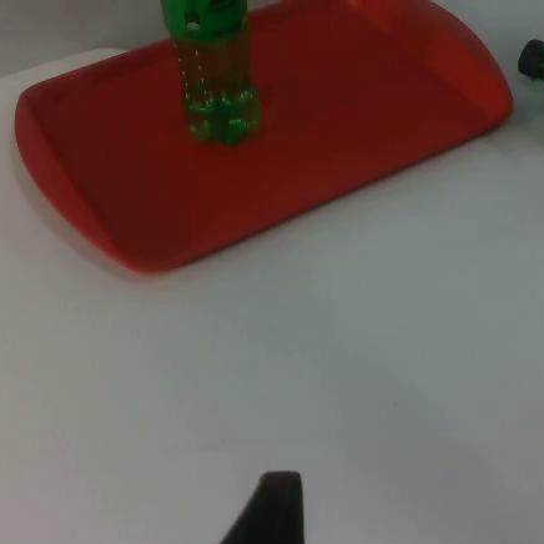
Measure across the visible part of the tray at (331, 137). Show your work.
Real span: about 37.9 cm
Edge pixels: (47, 198), (475, 35)
Apparent span = sqrt((475 - 47)^2 + (198 - 35)^2) = 458 px
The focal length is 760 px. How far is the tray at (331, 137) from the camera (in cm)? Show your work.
Depth = focal length * real span / apparent span = 760 * 37.9 / 458 = 62.9 cm
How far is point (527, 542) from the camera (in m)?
0.403
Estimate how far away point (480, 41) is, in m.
0.658
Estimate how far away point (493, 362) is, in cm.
47.7
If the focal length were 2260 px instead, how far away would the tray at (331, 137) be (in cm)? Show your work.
Depth = focal length * real span / apparent span = 2260 * 37.9 / 458 = 187.0 cm
